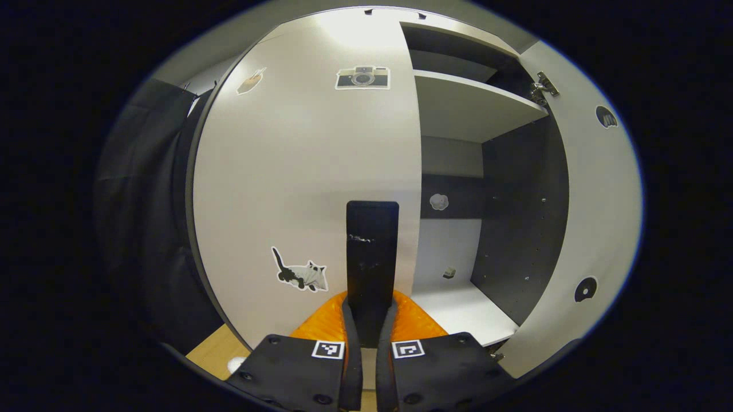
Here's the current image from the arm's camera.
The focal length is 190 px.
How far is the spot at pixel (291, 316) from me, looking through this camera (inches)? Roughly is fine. Approximately 6 in.
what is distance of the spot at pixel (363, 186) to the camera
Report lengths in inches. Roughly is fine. Approximately 6 in.
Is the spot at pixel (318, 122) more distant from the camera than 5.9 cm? Yes.
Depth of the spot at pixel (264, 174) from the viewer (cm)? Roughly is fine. Approximately 15 cm.
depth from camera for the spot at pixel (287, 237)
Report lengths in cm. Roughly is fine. Approximately 15 cm.
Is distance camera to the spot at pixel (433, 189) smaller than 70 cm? Yes.
